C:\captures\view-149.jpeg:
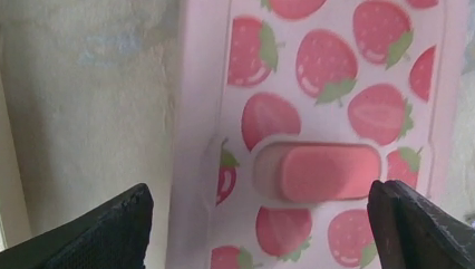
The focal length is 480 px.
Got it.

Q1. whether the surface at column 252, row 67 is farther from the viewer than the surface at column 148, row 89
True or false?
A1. False.

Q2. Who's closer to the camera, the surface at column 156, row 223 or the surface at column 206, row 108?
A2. The surface at column 206, row 108.

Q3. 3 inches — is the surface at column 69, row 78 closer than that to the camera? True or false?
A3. False.

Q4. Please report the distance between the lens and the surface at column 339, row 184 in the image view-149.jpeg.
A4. About 6.3 inches.

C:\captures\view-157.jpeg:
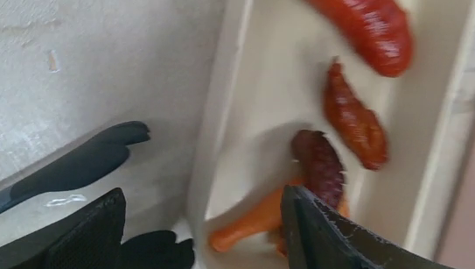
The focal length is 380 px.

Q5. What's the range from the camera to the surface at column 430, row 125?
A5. About 6.9 inches.

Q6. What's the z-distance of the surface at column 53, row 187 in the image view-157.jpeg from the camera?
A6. About 6.6 inches.

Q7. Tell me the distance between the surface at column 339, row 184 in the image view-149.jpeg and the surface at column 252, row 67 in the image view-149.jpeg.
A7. About 2.0 inches.

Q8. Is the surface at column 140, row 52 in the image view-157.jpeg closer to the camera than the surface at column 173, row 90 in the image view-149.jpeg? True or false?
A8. True.

